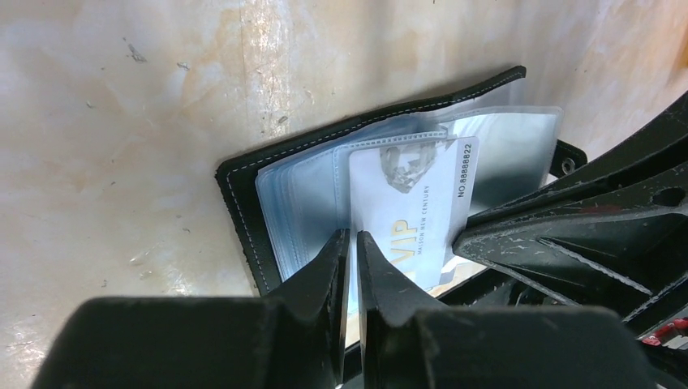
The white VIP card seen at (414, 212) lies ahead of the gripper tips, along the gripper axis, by 13 millimeters.
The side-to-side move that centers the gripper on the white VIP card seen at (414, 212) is 29 millimeters to the right.
